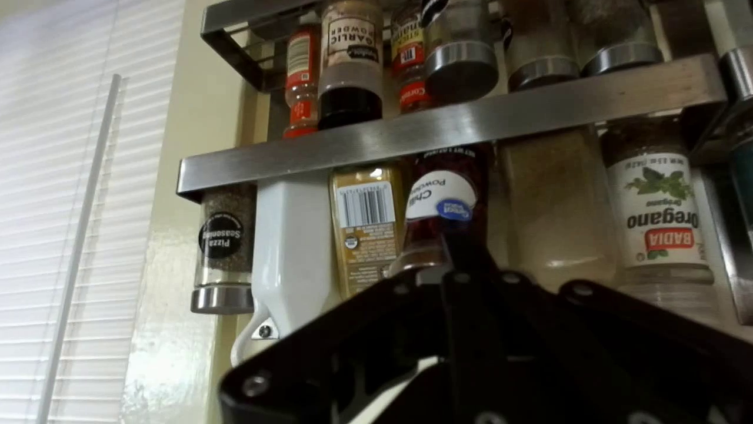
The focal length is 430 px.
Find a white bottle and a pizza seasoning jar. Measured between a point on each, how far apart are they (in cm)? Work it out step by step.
White bottle: at (294, 235), depth ≈ 26.1 cm
Pizza seasoning jar: at (226, 242), depth ≈ 27.7 cm
Offset in the image plane ≈ 4.7 cm
Depth offset = 27.7 − 26.1 = 1.6 cm
Distance = √(offset in the image plane² + depth offset²) = √(4.7² + 1.6²) = 5.0 cm
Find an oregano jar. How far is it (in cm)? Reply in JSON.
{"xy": [659, 205], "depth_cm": 21.3}
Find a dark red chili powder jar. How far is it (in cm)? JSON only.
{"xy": [437, 188], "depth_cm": 21.2}
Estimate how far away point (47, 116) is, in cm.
65.2
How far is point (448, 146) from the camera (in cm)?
22.6
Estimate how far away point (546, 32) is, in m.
0.271
